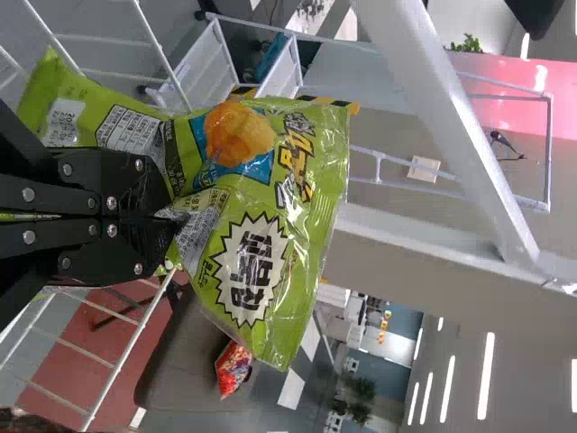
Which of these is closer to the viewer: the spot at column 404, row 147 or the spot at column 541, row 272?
spot at column 541, row 272
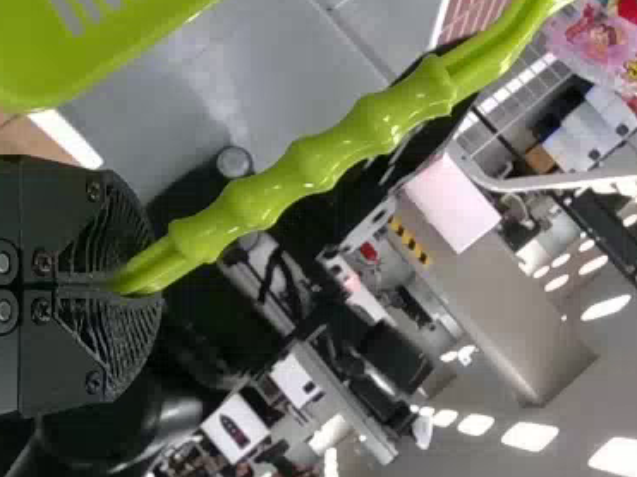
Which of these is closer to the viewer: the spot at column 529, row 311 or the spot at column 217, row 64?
spot at column 217, row 64
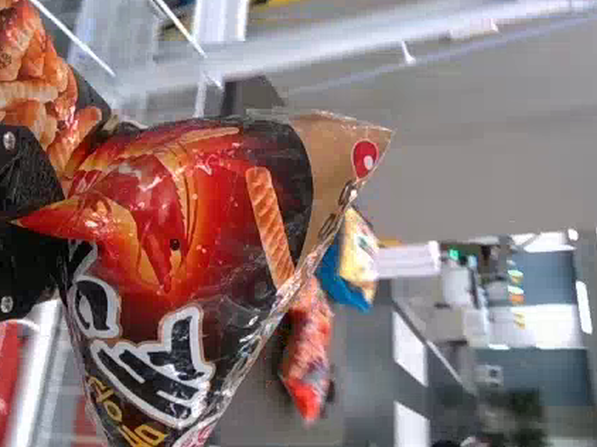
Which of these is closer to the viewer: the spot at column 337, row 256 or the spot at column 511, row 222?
spot at column 337, row 256
